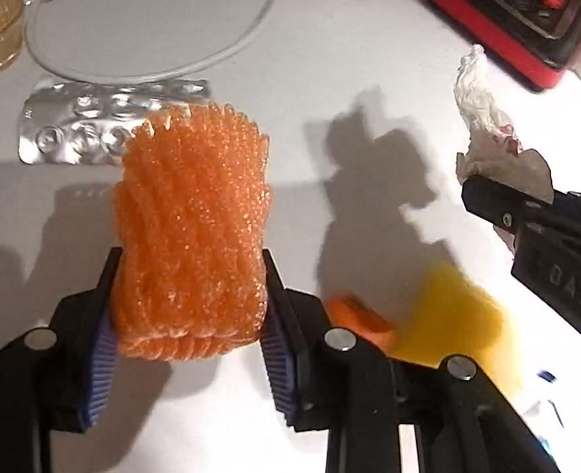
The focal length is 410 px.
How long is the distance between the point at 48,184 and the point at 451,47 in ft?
1.209

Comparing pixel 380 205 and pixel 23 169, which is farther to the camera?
pixel 380 205

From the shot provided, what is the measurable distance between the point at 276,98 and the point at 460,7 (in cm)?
24.2

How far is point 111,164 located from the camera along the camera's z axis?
215 millimetres

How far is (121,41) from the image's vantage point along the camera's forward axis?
254mm

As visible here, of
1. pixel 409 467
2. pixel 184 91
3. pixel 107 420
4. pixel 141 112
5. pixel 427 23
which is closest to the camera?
pixel 107 420

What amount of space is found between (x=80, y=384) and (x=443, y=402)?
0.069m

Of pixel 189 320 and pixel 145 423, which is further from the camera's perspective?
pixel 145 423

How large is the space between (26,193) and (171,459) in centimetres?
16.2

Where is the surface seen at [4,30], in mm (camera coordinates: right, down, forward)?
(-185, -134, 197)

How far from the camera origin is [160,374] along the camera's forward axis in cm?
18.1

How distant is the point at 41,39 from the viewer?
237 millimetres

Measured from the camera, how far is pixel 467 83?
0.609 ft

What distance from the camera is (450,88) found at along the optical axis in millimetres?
323

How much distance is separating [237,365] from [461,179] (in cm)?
13.9

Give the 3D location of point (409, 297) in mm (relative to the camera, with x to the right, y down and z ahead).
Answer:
(70, 36, 232)

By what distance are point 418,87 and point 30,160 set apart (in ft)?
0.951

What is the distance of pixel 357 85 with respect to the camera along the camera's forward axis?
0.292m

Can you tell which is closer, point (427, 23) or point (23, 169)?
point (23, 169)

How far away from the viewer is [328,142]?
0.858 ft

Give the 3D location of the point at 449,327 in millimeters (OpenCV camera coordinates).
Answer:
(90, 52, 213)

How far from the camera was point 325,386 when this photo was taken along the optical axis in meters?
0.079

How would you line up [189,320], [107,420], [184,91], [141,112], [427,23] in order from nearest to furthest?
[189,320]
[107,420]
[141,112]
[184,91]
[427,23]
